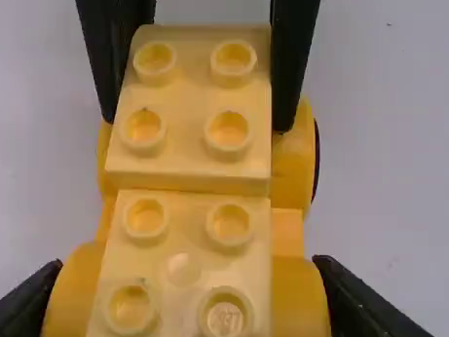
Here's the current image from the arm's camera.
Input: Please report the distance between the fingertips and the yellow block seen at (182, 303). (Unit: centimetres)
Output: 3.2 centimetres.
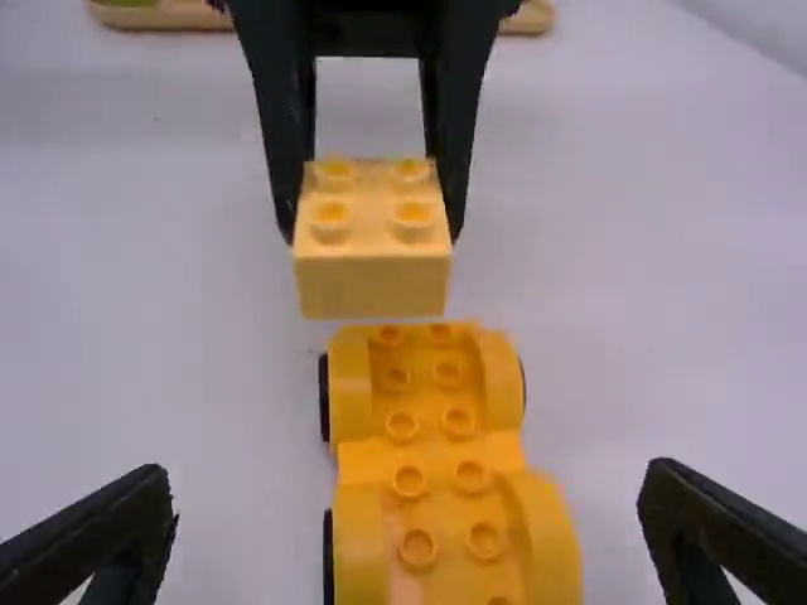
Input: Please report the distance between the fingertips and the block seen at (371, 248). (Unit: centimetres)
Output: 4.8 centimetres.
